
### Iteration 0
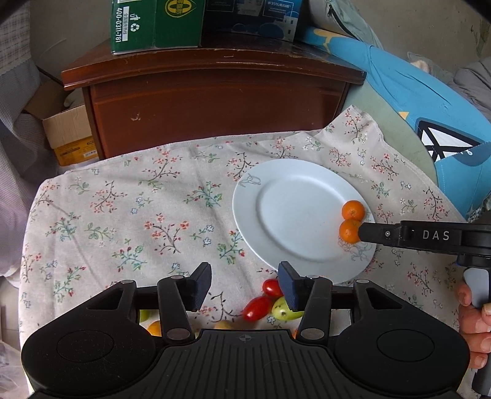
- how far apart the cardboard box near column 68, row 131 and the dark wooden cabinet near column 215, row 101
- Straight line: 313 millimetres.
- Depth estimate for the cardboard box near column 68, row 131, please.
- Looks like 335 millimetres.
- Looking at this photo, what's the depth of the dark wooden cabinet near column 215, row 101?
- It's 312 millimetres away.
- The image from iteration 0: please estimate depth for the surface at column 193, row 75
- Somewhere near 265 millimetres.
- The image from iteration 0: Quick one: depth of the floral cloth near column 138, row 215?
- 265 millimetres or so.

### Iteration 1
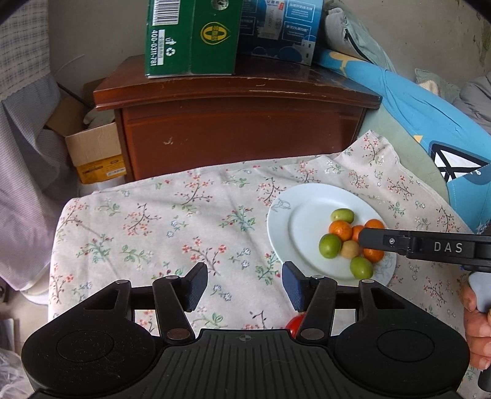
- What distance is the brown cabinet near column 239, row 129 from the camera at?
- I'd estimate 340 millimetres.
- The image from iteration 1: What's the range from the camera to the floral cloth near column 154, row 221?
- 298 millimetres or so.
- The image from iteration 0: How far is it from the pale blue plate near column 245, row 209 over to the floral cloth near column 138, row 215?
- Somewhere around 136 millimetres.
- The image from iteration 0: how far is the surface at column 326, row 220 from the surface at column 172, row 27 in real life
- About 319 millimetres, straight-line.
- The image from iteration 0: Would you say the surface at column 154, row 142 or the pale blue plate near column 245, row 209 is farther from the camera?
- The surface at column 154, row 142 sits farther back.
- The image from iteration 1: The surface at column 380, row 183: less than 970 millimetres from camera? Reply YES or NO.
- YES.
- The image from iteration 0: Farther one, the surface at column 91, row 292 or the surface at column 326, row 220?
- The surface at column 326, row 220 lies farther out.
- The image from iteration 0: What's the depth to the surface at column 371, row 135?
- Roughly 355 millimetres from the viewpoint.
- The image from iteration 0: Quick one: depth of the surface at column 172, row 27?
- The depth is 195 millimetres.
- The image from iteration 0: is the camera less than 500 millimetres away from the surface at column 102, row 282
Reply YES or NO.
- YES.
